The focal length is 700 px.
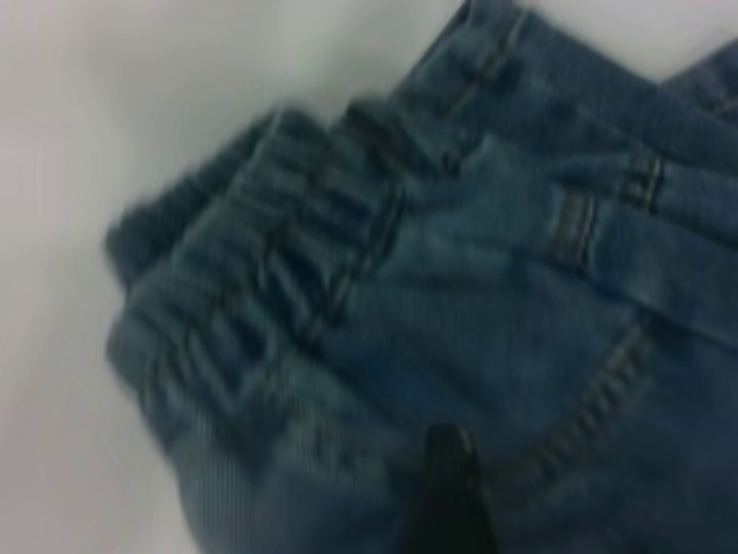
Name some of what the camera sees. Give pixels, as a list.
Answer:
- waistband (288, 267)

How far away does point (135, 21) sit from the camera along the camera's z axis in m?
0.27

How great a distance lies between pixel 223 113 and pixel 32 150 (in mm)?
74

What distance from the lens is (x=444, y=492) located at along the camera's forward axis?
0.10 metres

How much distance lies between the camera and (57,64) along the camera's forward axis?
10.51 inches

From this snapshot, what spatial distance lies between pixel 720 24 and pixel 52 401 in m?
0.27

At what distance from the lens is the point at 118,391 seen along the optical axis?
0.822ft

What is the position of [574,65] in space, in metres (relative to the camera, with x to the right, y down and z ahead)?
(0.075, -0.077, 0.250)

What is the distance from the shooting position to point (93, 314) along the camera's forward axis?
0.837 feet

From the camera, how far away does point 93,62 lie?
26.5 centimetres

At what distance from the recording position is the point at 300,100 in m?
0.25

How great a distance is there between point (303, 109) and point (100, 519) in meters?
0.16

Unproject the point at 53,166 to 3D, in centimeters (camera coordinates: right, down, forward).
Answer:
(-11.5, -4.3, 26.3)

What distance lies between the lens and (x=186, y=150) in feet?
0.84
